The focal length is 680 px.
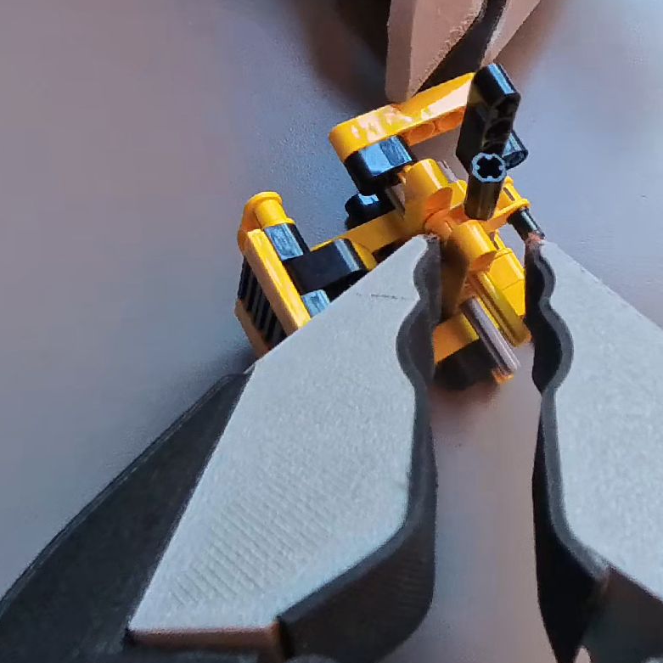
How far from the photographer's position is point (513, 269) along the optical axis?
0.14 m

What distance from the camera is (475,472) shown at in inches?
6.18

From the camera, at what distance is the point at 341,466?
0.272 ft

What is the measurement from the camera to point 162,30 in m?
0.21

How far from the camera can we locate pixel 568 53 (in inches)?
7.73

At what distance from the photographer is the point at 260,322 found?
0.502 feet
